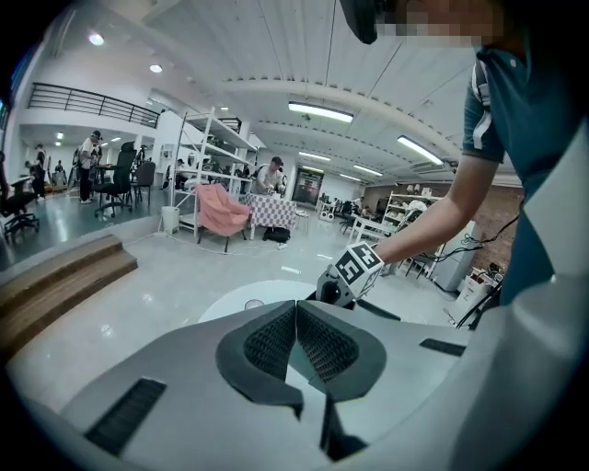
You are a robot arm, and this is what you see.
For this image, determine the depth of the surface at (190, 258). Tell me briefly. 5.2 feet from the camera.
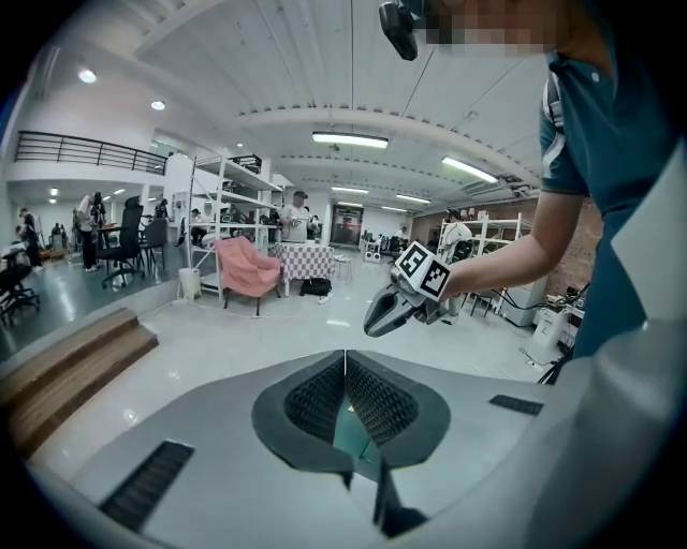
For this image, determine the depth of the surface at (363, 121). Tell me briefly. 6.9 feet from the camera.
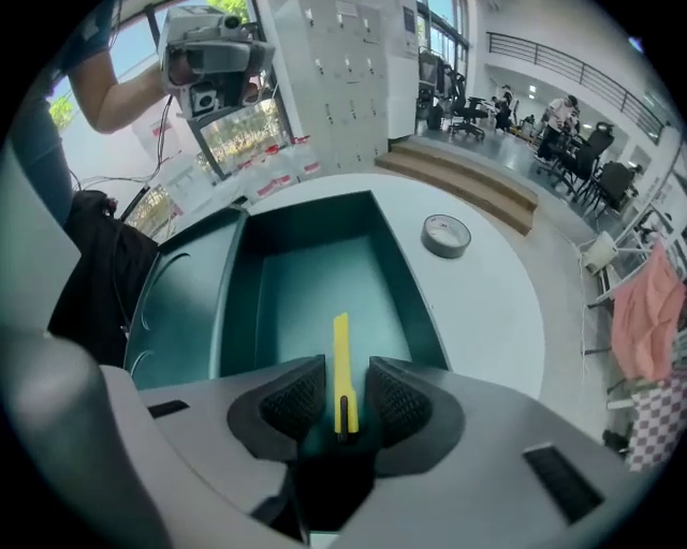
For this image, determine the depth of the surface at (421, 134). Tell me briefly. 6.3 feet from the camera.
